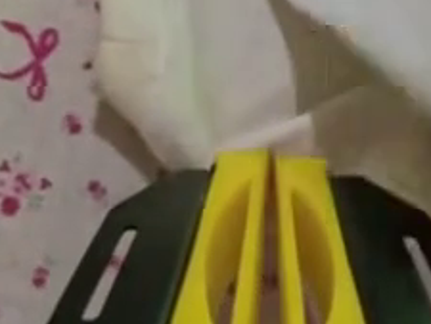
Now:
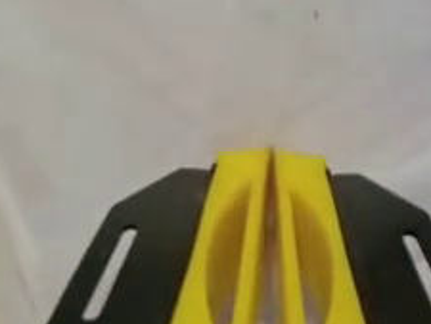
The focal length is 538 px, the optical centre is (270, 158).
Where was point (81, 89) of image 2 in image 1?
out of view
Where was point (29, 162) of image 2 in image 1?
out of view
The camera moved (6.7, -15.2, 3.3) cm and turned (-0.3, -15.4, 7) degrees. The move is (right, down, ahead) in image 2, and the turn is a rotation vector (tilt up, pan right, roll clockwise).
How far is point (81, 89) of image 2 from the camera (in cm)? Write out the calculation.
Same point in image 1: out of view, so can't triangulate
Estimated depth ≈ 17.5 cm
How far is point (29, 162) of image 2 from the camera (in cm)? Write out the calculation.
Same point in image 1: out of view, so can't triangulate
Estimated depth ≈ 16.8 cm
